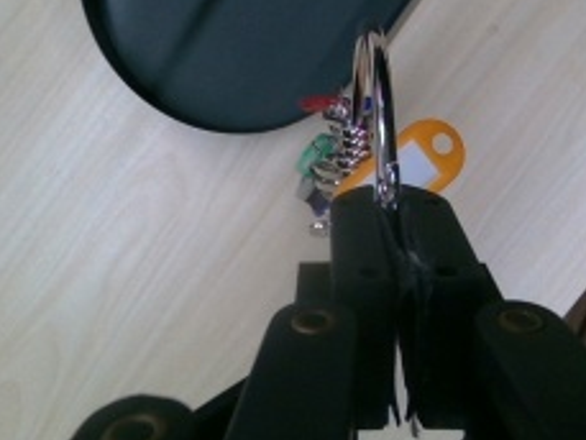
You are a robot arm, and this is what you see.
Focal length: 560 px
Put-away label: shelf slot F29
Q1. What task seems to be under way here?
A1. The gripper seems to be picking up or moving the metal ring, perhaps to the dark round object.

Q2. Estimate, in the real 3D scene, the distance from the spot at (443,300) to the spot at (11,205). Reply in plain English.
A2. Straight-line distance, the spot at (443,300) to the spot at (11,205): 301 mm.

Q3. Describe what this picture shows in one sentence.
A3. A black robot-style gripper holds a metal ring with a bunch of small colourful items and an orange tag, above a pale wood-grain surface with a dark round tray-like object partly in view.

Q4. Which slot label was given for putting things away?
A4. Shelf slot F29

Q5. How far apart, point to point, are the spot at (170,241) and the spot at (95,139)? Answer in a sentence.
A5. The straight-line distance between the spot at (170,241) and the spot at (95,139) is 70 mm.

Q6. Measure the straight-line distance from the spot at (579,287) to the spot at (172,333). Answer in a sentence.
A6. The distance separating the spot at (579,287) and the spot at (172,333) is roughly 253 mm.

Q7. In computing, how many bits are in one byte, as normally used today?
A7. Eight bits

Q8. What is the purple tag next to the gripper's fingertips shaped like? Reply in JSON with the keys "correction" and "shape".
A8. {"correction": "The tag is orange, not purple.", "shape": "long with a rounded end that has a hole in it"}

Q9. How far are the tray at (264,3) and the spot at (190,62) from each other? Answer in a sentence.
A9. The distance from the tray at (264,3) to the spot at (190,62) is 52 mm.

